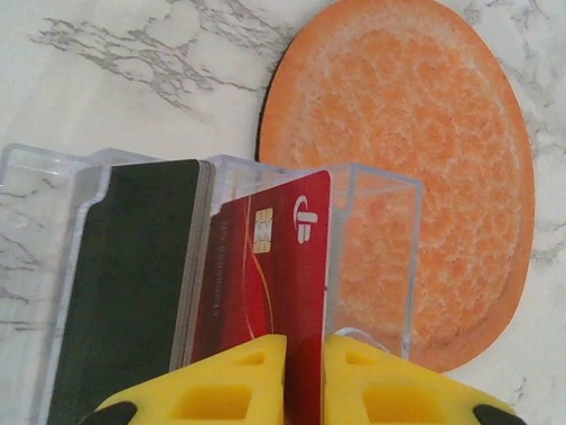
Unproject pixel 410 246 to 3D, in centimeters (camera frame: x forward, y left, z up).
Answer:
(23.6, -7.0, -1.8)

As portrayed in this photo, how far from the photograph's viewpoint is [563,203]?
1.086ft

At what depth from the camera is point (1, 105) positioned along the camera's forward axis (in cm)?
15.5

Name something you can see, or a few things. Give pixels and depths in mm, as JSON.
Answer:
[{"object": "red card", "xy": [269, 292], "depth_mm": 98}]

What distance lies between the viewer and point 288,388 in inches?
3.35

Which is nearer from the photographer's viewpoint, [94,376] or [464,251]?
[94,376]

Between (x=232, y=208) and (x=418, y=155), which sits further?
(x=418, y=155)

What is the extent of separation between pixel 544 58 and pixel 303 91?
0.236 metres

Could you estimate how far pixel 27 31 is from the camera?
0.527 feet

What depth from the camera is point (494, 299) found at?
10.62 inches

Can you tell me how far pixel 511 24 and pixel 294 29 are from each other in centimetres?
19.3

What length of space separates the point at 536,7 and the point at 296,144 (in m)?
0.260

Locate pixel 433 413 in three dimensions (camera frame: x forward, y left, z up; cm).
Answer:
(6.3, -2.2, -3.0)

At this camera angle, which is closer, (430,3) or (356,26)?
(356,26)

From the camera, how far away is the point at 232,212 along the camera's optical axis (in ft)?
0.395

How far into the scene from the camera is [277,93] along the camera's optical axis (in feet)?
0.668

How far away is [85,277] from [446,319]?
19.0cm

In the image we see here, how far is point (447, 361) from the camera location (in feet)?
0.802
